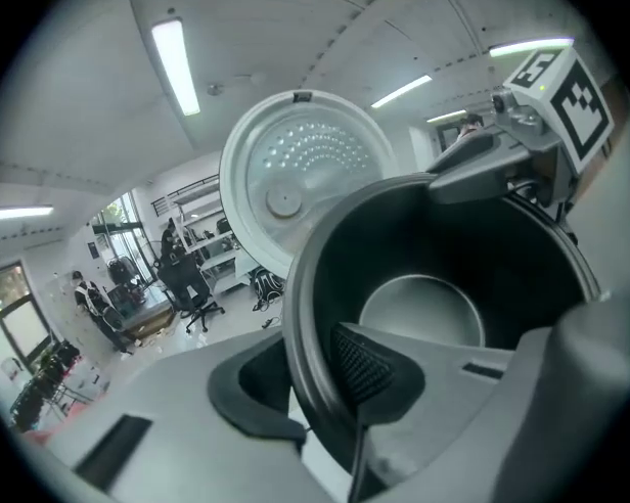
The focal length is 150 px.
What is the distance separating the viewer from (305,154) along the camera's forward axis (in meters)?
0.177

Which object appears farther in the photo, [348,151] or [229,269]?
[229,269]

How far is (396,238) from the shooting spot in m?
0.158

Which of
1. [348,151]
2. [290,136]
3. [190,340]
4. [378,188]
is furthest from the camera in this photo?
[190,340]

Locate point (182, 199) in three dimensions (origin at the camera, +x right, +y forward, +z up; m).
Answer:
(-2.213, 2.025, 0.862)

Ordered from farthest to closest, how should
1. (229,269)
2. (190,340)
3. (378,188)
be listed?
(229,269), (190,340), (378,188)

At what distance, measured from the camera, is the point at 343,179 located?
20.6 cm

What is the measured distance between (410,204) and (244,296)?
8.515 feet

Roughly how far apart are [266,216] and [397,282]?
17.5 cm

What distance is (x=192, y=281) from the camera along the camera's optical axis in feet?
5.470

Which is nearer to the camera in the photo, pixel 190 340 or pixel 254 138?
pixel 254 138

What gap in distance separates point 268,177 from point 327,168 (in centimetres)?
8.2

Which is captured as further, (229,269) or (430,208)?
(229,269)

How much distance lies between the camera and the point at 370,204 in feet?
0.448

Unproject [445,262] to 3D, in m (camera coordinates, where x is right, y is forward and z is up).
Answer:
(0.163, 0.159, -0.014)

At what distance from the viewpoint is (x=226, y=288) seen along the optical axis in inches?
96.12

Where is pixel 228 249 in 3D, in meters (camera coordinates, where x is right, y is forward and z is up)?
(-1.802, 2.963, 0.029)

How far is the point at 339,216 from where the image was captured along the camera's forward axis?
12.7 centimetres

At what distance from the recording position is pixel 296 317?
0.312 feet

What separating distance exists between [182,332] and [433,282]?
290.1 centimetres

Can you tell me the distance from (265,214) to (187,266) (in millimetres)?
2152

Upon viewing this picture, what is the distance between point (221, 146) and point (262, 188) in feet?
11.259

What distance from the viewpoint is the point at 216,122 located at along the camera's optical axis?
1.777 meters
